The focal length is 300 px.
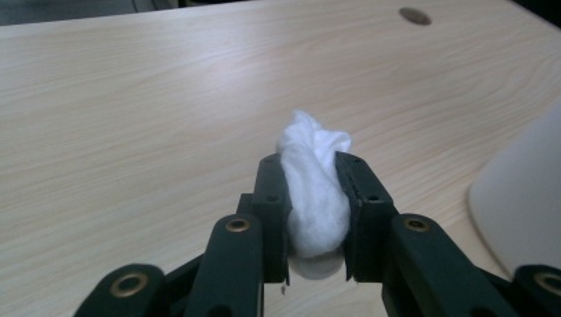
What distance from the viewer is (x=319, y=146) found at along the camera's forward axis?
12.5 cm

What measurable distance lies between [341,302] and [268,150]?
0.119m

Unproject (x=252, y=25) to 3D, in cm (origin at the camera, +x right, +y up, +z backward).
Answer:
(-3.2, 15.3, -34.1)

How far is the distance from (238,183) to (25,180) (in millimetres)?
134

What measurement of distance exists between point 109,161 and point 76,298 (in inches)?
3.49

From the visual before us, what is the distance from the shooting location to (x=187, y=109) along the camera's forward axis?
0.813 feet

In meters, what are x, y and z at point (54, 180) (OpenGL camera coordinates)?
(-0.146, -0.014, -0.192)

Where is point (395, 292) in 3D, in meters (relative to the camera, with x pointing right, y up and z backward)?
(0.028, -0.033, -0.072)

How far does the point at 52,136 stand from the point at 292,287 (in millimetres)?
195

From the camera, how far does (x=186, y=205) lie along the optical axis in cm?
19.7

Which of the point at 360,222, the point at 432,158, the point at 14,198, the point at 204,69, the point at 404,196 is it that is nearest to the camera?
the point at 360,222

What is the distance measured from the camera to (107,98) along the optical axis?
0.241 m

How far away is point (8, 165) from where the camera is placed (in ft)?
0.633

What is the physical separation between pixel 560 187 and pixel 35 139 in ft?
1.101

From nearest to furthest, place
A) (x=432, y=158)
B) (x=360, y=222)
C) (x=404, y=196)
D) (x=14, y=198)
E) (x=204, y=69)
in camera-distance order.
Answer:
(x=360, y=222), (x=14, y=198), (x=404, y=196), (x=432, y=158), (x=204, y=69)

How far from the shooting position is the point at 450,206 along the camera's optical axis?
0.233m

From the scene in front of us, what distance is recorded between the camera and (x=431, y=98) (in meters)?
0.316

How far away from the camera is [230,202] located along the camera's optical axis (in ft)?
0.666

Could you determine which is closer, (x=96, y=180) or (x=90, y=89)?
(x=96, y=180)

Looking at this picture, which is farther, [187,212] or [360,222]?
[187,212]

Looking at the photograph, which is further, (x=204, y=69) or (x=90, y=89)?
(x=204, y=69)

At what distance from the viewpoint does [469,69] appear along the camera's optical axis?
1.206 feet

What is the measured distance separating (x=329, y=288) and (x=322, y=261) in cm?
10.8
